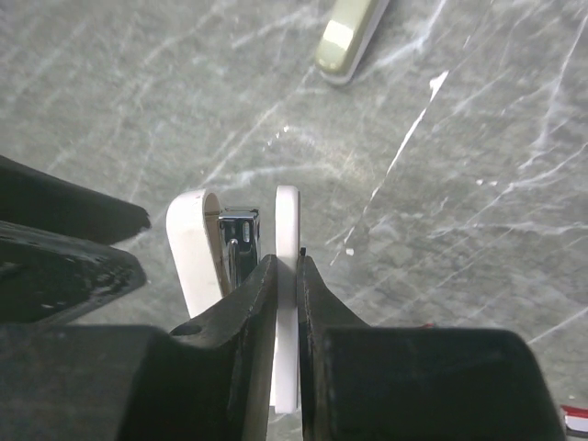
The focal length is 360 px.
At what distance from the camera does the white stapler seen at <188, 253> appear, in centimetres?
13.8 centimetres
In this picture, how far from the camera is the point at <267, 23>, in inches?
13.6 inches
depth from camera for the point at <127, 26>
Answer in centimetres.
38.5 centimetres
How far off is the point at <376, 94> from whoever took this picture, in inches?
12.5 inches
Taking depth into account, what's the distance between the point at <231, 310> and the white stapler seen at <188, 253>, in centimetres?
5.7 centimetres
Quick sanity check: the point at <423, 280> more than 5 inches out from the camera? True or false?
True
